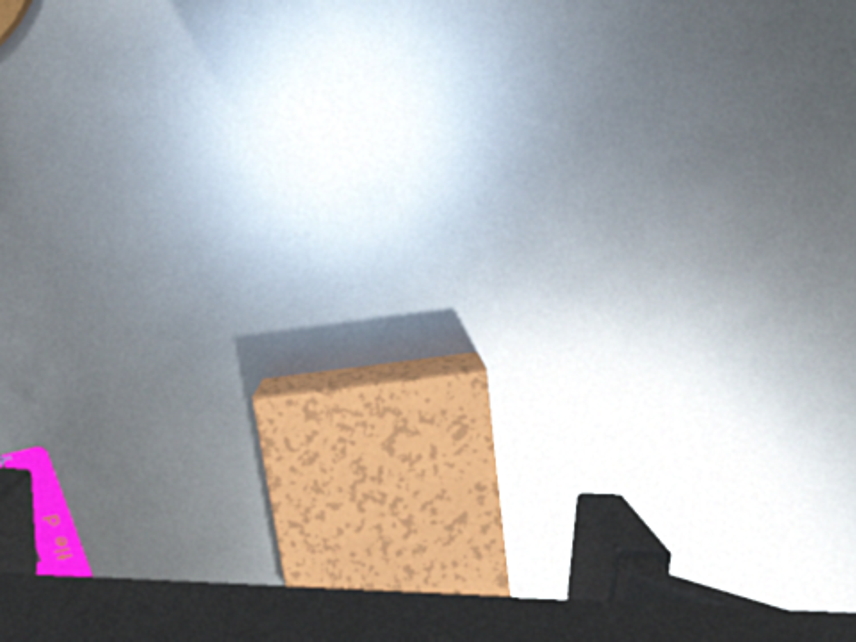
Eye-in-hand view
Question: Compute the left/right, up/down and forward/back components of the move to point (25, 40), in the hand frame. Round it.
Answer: Roughly 0.09 m to the left, 0.11 m up and 0.10 m forward.

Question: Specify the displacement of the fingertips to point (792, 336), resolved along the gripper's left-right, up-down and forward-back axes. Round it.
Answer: That's 0.15 m to the right, 0.02 m up and 0.10 m forward.

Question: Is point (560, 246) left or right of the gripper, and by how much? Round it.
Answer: Approximately 0.07 m to the right.

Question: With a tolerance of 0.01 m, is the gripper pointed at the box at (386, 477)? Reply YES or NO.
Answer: NO.

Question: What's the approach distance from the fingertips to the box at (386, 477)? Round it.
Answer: 0.08 m along the approach axis.

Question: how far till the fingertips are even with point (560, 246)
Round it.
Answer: 0.10 m more.

